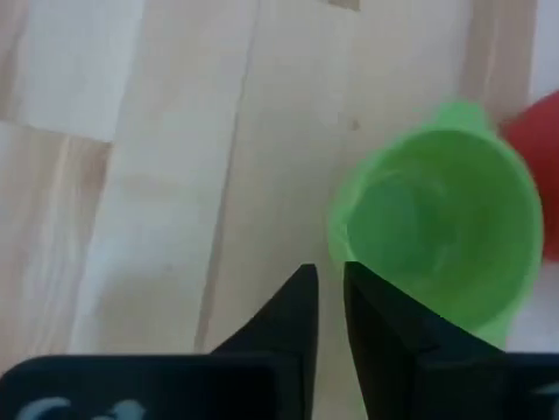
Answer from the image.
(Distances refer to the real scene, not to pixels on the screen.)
the point at (x=335, y=320) / the point at (x=487, y=268) distance	0.06 m.
depth order the point at (x=487, y=268) vs the point at (x=387, y=106) - farther	The point at (x=387, y=106).
camera depth of the point at (x=335, y=320)	0.15 m.
the point at (x=29, y=341) distance from lens	0.13 m.
line length the point at (x=240, y=188) to the point at (x=325, y=155)	0.04 m.
range to the point at (x=318, y=228)	0.15 m.
